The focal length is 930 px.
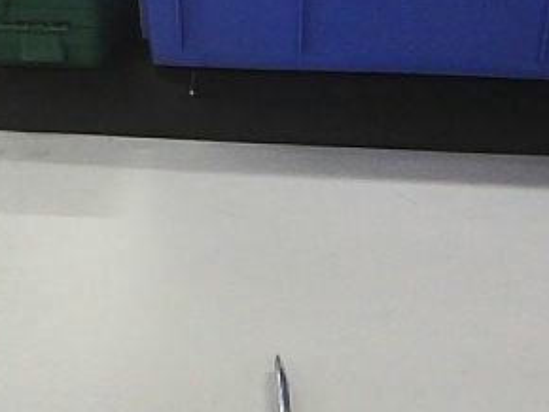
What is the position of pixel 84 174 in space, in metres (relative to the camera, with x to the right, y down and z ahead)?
(-0.140, -0.023, 0.686)

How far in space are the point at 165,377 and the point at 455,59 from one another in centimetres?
40.8

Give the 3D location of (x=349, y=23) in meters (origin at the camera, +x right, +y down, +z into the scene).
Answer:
(0.059, -0.144, 0.752)

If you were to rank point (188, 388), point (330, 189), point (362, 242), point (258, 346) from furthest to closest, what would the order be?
point (330, 189) > point (362, 242) > point (258, 346) > point (188, 388)

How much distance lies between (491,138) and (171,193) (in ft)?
0.84

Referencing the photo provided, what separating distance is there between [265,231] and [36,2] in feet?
0.98

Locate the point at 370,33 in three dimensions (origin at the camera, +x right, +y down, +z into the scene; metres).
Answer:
(0.075, -0.137, 0.753)

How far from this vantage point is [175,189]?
665 mm

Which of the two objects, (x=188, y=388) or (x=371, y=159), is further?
(x=371, y=159)

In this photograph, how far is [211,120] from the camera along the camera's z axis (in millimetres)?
755

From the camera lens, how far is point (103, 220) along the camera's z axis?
0.62 meters

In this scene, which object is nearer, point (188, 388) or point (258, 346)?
point (188, 388)

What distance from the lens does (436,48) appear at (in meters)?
0.75

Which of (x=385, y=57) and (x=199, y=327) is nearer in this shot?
(x=199, y=327)

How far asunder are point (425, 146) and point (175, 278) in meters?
0.27

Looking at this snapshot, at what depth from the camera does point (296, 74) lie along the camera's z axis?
78.4 cm

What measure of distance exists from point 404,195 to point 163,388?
10.65 inches

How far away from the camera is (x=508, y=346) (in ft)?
1.61

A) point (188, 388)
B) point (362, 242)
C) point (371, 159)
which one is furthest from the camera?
point (371, 159)

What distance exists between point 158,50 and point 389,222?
0.27m

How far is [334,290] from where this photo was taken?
0.54 metres

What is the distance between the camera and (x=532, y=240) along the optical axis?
0.60 meters

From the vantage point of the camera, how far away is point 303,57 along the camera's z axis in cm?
76.7
